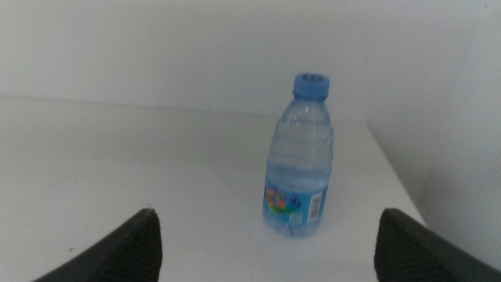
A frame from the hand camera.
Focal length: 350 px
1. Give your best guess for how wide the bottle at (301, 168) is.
6.1 centimeters
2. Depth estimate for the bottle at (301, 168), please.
33.5 centimeters
